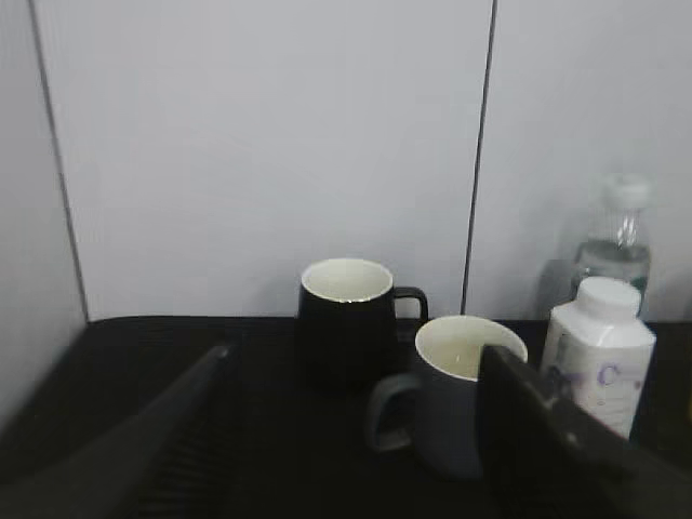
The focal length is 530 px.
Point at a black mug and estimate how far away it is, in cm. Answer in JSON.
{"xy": [347, 318], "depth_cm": 42.7}
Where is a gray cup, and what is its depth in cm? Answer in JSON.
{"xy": [443, 377], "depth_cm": 34.1}
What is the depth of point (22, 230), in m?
0.457
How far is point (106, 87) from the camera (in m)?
0.491
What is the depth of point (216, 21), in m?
0.472
